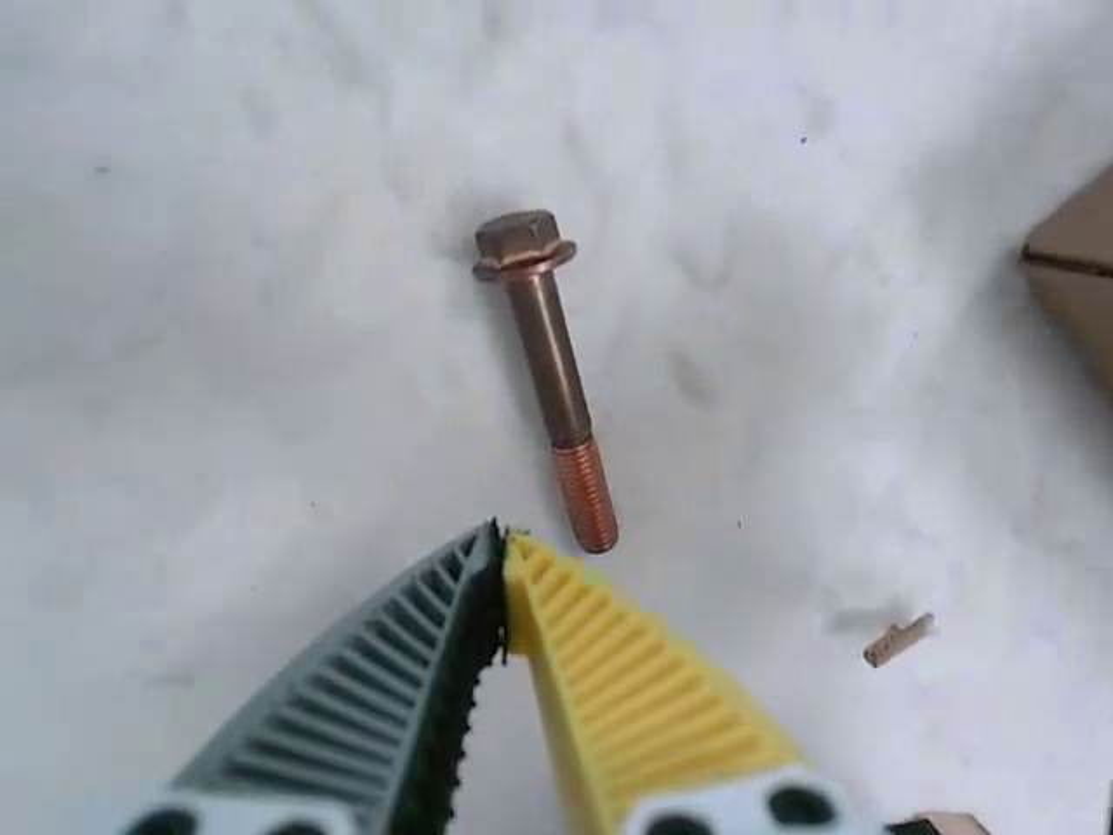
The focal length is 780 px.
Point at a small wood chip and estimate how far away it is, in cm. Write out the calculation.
Position in the image: (896, 639)
Endpoints: (865, 660), (933, 615)
Apparent size = sqrt((933 - 865)**2 + (660 - 615)**2) = 82 px
Physical size ~ 2.0 cm
Distance = focal length * physical size / apparent size = 780 * 2.0 / 82 = 19.0 cm
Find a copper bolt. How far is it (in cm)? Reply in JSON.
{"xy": [548, 374], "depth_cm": 16.6}
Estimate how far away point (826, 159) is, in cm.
16.6
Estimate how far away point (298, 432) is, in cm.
17.7
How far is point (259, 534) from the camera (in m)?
0.183
